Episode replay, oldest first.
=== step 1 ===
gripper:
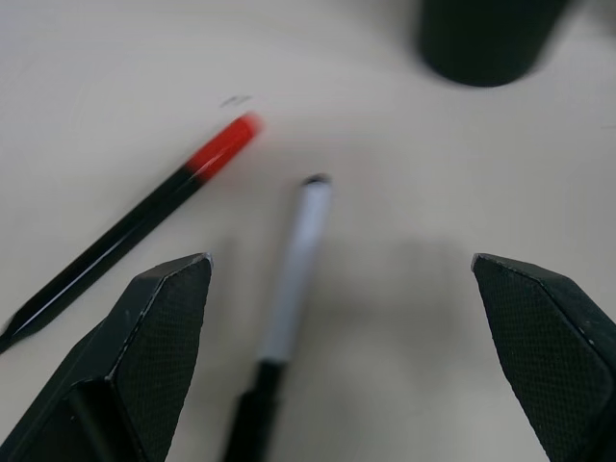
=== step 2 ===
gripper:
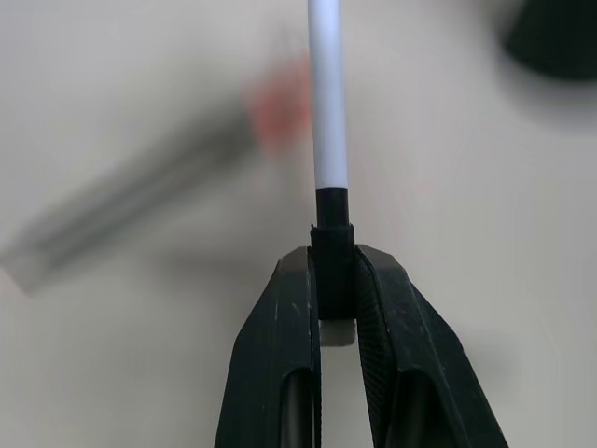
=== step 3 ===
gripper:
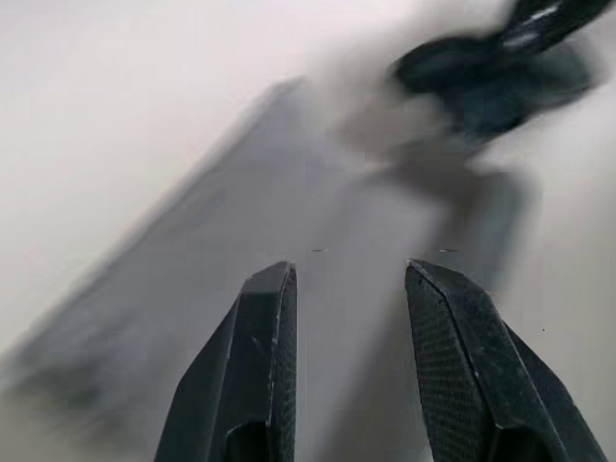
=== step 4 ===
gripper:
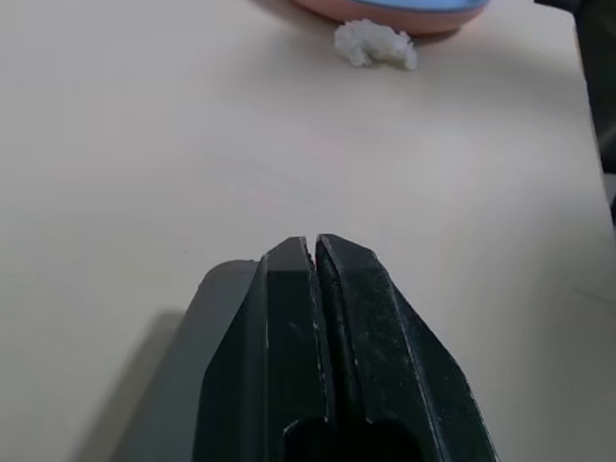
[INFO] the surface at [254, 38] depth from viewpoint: 36.6 cm
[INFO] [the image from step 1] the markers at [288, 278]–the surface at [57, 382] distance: 8.3 cm
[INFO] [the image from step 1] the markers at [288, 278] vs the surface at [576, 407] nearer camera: the surface at [576, 407]
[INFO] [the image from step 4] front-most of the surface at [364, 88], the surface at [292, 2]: the surface at [364, 88]
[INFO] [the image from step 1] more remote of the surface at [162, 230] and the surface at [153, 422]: the surface at [162, 230]
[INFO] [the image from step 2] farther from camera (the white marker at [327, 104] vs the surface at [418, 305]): the white marker at [327, 104]
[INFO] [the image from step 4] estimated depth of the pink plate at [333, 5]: 38.1 cm
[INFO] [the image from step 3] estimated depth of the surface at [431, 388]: 8.1 cm
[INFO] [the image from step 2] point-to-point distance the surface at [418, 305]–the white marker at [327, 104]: 5.4 cm
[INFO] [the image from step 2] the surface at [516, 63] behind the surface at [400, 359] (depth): 10.4 cm
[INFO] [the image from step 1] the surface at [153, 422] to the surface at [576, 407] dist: 7.2 cm
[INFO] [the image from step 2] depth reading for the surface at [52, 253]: 14.3 cm
